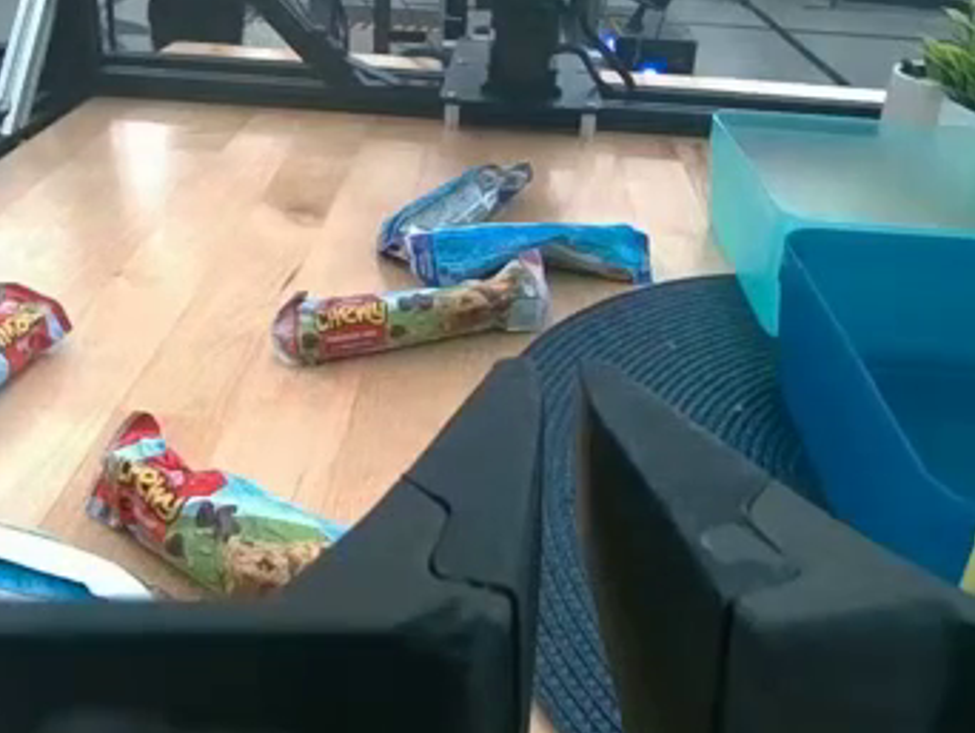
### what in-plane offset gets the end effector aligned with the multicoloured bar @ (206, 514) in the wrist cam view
9.9 cm to the left and 12.6 cm down

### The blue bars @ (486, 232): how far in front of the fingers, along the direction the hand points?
Approximately 37.2 cm

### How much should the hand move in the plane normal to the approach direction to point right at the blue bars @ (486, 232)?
1.0 cm to the left and 10.9 cm down

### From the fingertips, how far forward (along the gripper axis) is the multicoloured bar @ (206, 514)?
Approximately 14.9 cm

